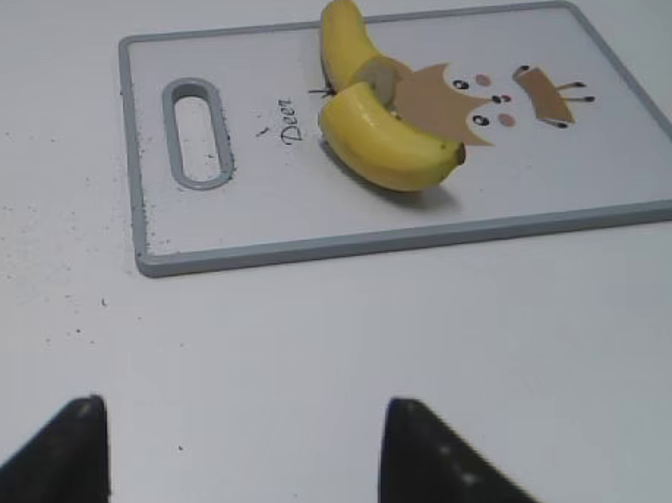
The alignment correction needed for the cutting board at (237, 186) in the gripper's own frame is 1 mm right and 40 mm down.
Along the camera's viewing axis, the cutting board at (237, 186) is 447 mm out.
